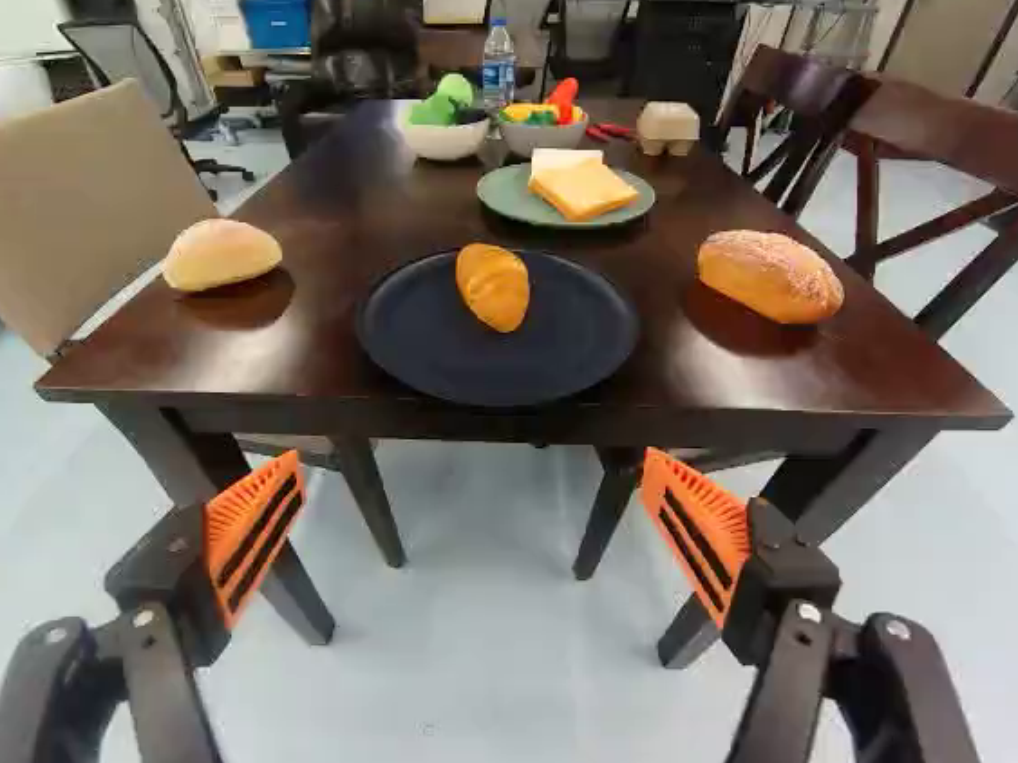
<question>With the photo rotated by one half turn, is the bun to the left or right of the bottle at [499, 67]?</question>
<answer>right</answer>
<question>Suppose the robot picks up the bun, then the golden croissant. Which way does its hand move between the picks, right or left?</question>
<answer>right</answer>
<question>Which side edge of the image is the golden croissant not nearer to than the loaf, left or right?</question>
<answer>right</answer>
<question>Trimming the image from the bottom edge upward, which of the loaf or the bottle at [499, 67] stays visible longer?</question>
<answer>the bottle</answer>
<question>Suppose the loaf moved straight down the image without any sideways drift. Would it end up in the right half of the frame?</question>
<answer>yes</answer>
